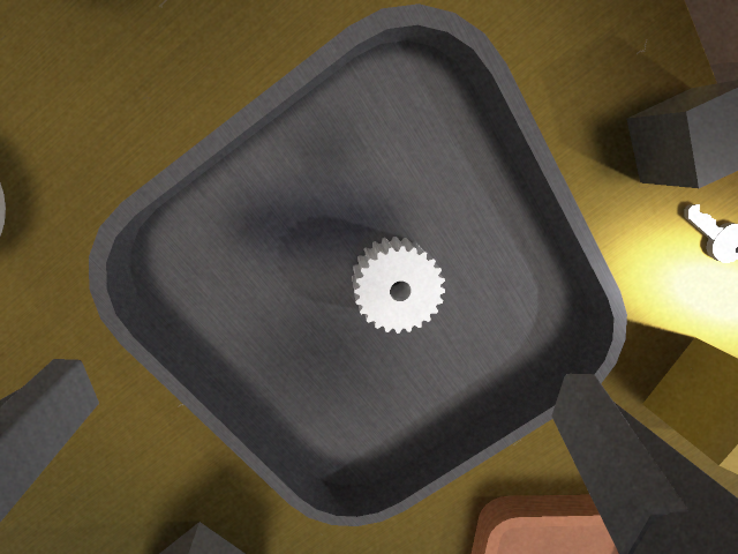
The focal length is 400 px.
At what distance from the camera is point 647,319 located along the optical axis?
0.702ft

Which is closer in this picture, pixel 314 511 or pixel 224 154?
pixel 224 154

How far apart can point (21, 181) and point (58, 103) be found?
0.037m

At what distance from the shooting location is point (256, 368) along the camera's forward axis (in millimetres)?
197

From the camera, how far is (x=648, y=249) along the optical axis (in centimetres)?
20.2

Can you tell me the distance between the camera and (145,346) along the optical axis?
168mm

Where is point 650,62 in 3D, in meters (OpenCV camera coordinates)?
(0.125, -0.095, 0.175)

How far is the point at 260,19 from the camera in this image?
0.156 m

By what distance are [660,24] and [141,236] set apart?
0.796 feet

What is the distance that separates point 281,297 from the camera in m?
0.187

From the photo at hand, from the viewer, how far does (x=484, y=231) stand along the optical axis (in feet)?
0.614

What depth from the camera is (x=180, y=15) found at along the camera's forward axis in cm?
15.3

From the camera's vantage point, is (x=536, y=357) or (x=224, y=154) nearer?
(x=224, y=154)

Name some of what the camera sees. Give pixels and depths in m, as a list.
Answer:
- gear [404,296]: 0.175 m
- block [687,137]: 0.155 m
- tray [295,237]: 0.179 m
- key [716,236]: 0.200 m

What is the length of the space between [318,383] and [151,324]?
83 mm

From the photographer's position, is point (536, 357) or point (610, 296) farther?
point (536, 357)

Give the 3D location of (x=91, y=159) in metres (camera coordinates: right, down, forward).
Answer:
(-0.116, -0.049, 0.165)

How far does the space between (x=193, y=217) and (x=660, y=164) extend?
0.206 m
